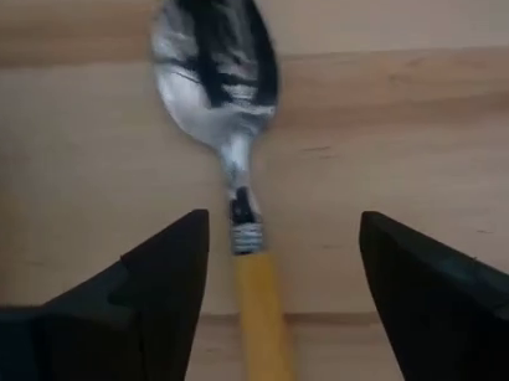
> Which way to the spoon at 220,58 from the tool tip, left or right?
left
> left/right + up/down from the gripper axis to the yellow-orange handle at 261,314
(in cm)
0.7 to the left; 4.8 down
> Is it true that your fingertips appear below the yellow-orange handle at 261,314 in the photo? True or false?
False.
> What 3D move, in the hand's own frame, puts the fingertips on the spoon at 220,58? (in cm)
2.2 to the left; 4.1 up; 5.1 forward
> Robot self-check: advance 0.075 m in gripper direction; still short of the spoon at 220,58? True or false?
False.
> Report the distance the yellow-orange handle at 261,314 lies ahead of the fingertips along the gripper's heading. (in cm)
2.3
